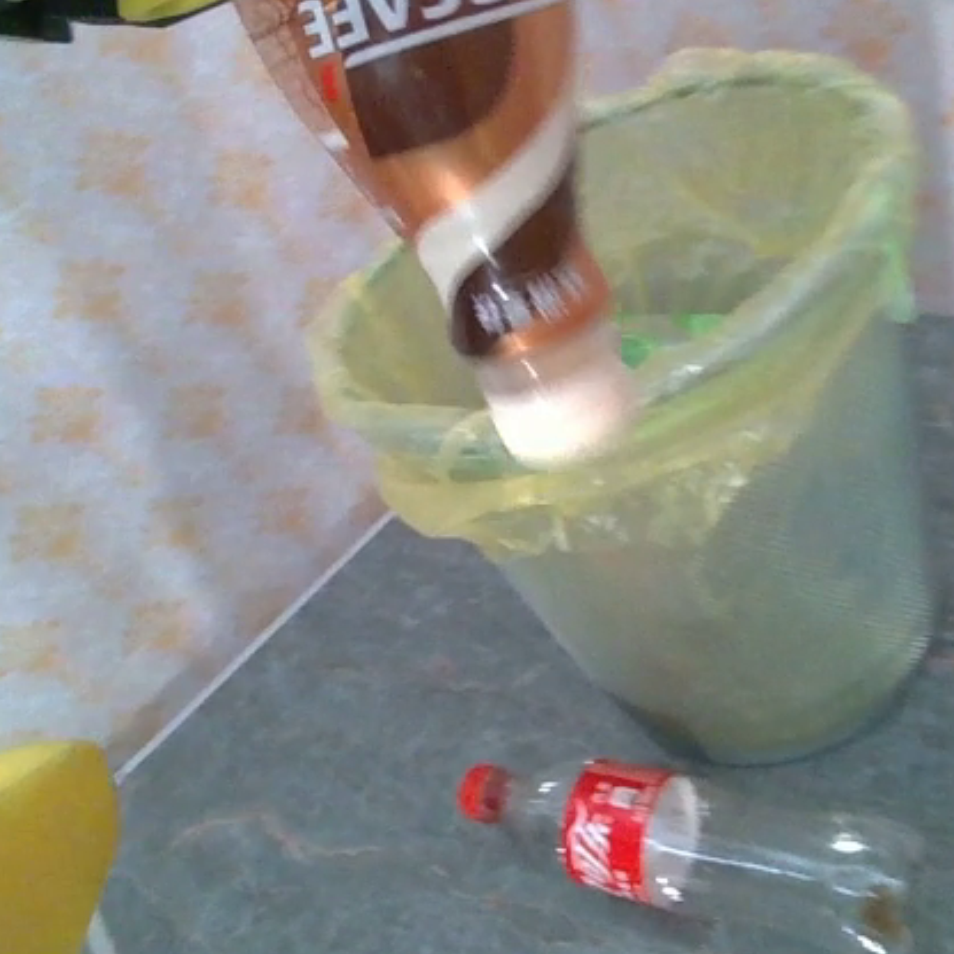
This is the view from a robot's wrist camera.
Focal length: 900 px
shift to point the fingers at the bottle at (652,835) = right: 4.4cm, down: 27.1cm
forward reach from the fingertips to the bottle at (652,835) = 22.6cm
